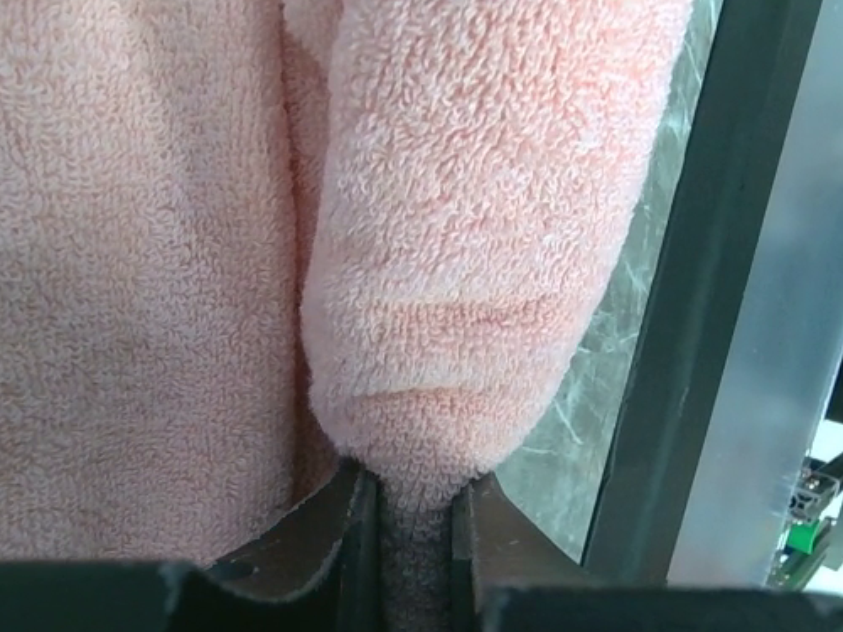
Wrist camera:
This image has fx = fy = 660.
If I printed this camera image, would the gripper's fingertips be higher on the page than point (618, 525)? Yes
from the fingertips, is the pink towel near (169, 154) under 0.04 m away No
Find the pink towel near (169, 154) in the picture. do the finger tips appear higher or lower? Lower
